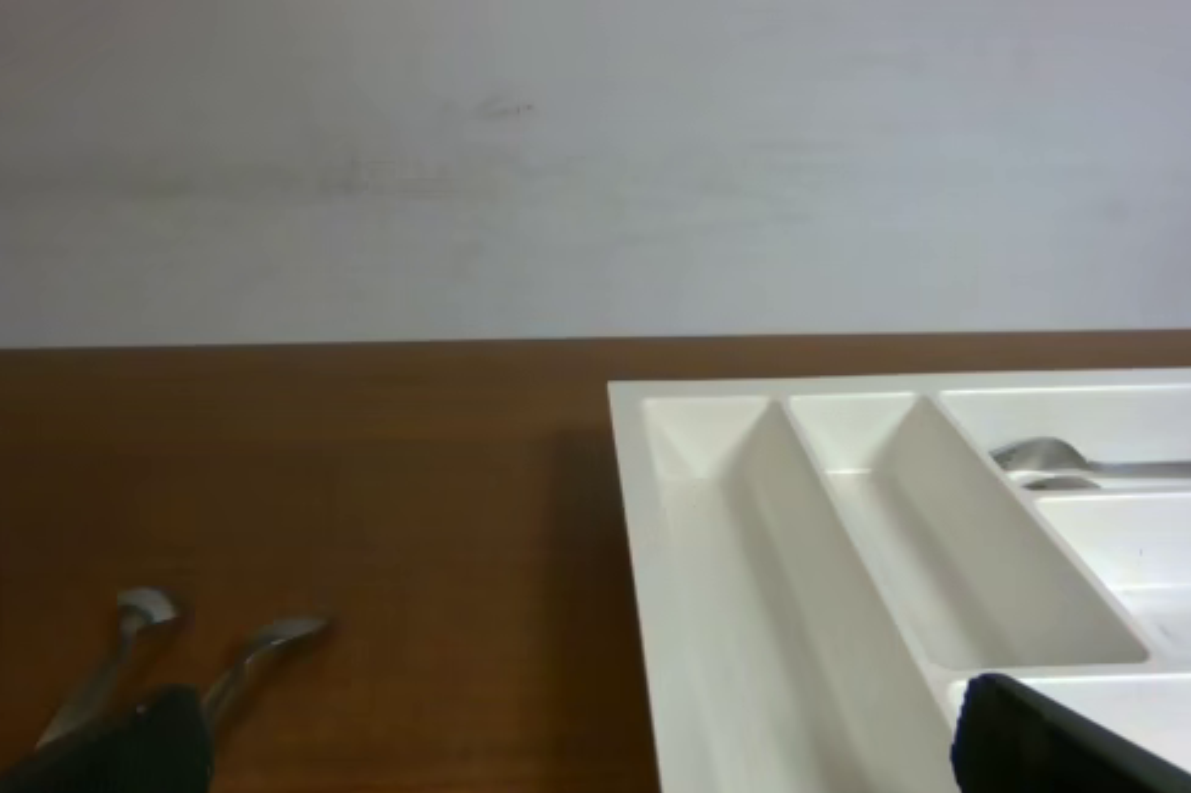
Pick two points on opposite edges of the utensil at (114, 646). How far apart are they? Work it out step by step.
Real size ≈ 7.3 cm
Opposite edges: (42, 734), (160, 591)
Apparent size = √((160 − 42)² + (734 − 591)²) = 185 px
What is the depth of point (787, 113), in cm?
55.0
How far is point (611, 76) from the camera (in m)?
0.536
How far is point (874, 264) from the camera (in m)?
0.599
